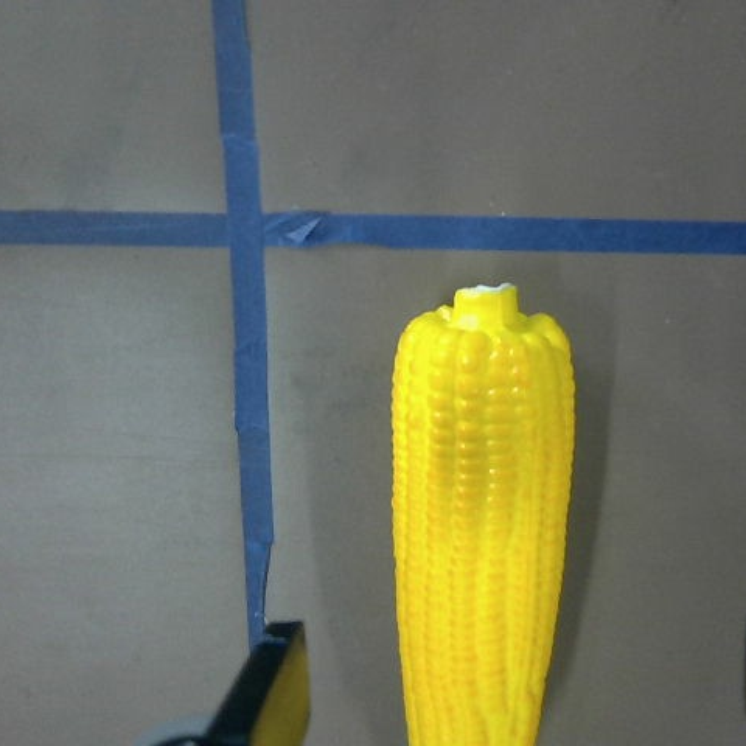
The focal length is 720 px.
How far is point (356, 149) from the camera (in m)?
0.207
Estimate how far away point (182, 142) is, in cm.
20.5
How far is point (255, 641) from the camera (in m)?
0.247
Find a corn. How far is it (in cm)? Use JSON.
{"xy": [484, 387], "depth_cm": 18.2}
